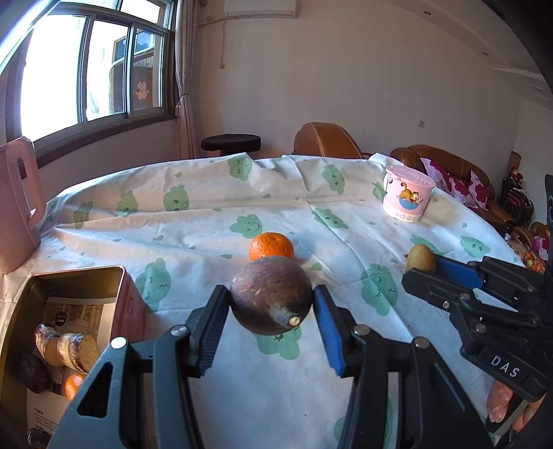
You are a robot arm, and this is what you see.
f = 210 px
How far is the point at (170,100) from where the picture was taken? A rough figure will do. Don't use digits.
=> One thousand six hundred sixty-seven millimetres.
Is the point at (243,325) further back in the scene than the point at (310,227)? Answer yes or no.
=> No.
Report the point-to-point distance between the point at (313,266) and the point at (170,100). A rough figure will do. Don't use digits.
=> Two thousand three hundred four millimetres.
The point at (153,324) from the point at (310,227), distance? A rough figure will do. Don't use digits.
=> Two hundred twenty-nine millimetres.
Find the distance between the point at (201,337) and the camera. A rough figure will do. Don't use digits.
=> Seventy-four millimetres.
